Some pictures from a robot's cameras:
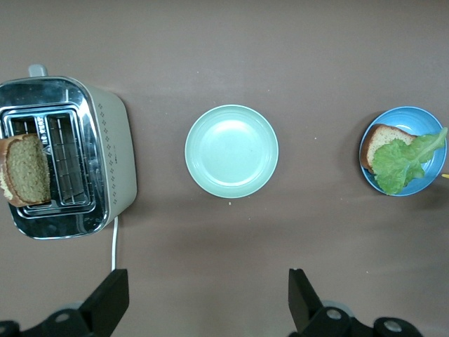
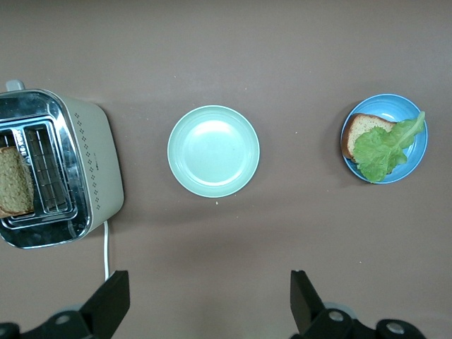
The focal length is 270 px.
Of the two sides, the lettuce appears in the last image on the right.
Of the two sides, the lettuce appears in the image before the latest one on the right.
